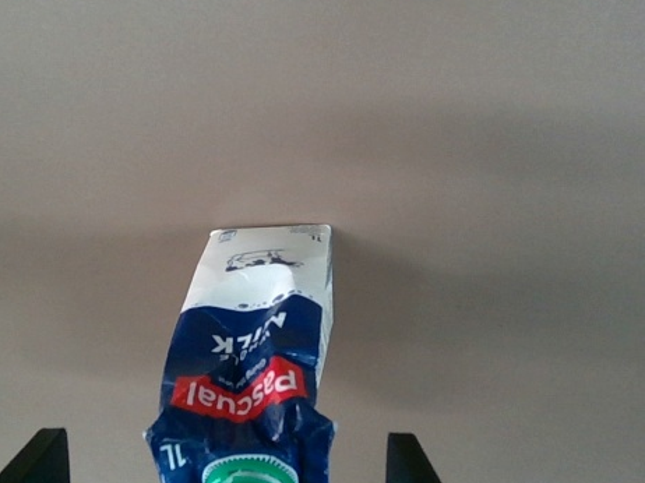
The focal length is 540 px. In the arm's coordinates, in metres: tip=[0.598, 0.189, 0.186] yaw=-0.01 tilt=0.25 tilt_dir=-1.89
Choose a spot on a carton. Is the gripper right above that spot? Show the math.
Carton: at (253, 374)
Spot straight below the gripper: (245, 380)
Gap right in the picture ≈ 0.003 m
Gap up in the picture ≈ 0.002 m
Picture right, in the arm's axes = (cos(yaw), sin(yaw)) = (cos(-0.01), sin(-0.01)) = (1.000, -0.010)
Picture up, in the arm's axes = (-sin(yaw), cos(yaw)) = (0.010, 1.000)
Move = gap right · picture right + gap up · picture up = 0.003 · (1.000, -0.010) + 0.002 · (0.010, 1.000) = (0.003, 0.002) m
Goal = tip + move = (0.598, 0.189) + (0.003, 0.002) = (0.601, 0.191) m
Length of the move = √(0.003² + 0.002²) = 0.004 m
Lined up (within 0.02 m)? 0.004 < 0.02, so yes
